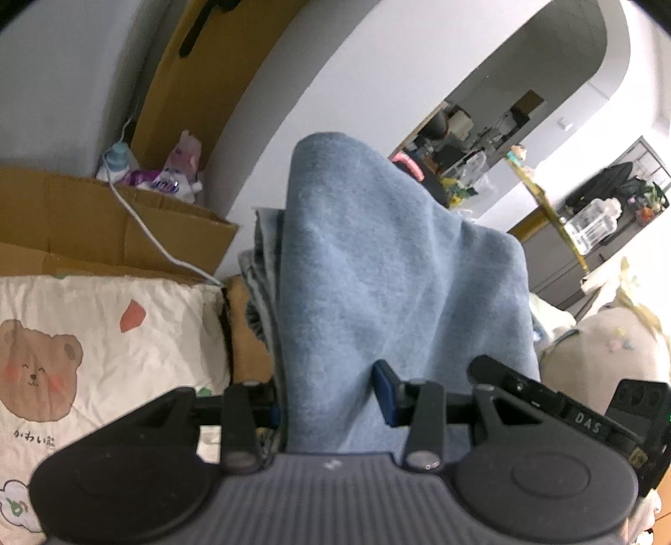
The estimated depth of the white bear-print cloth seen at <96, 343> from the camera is 16.8 inches.
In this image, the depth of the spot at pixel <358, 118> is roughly 17.8 inches.
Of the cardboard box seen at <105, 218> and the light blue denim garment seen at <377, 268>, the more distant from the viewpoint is the cardboard box.
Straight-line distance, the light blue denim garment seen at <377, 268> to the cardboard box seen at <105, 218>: 21.7 inches.
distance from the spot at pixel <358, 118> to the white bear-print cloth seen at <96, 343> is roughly 23.2 inches
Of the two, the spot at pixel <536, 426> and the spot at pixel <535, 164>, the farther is the spot at pixel <535, 164>.
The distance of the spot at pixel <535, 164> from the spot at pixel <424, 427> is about 79.7 inches.
